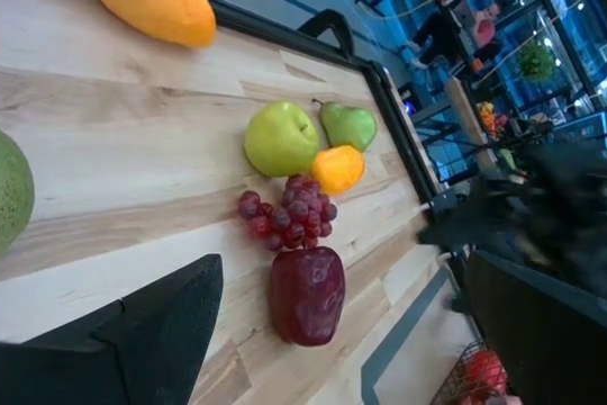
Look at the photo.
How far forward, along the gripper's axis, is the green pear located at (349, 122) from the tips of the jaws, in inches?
16.5 in

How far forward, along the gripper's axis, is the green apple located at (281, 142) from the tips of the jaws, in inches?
10.2 in

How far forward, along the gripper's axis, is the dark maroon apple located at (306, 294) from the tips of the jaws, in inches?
6.2 in

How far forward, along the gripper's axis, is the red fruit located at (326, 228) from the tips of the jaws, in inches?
9.6 in

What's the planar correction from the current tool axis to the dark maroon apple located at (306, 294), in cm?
1.5 cm left; 11.3 cm down

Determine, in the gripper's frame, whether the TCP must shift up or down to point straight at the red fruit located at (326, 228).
down

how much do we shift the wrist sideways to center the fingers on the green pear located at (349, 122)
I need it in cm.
4.0 cm right

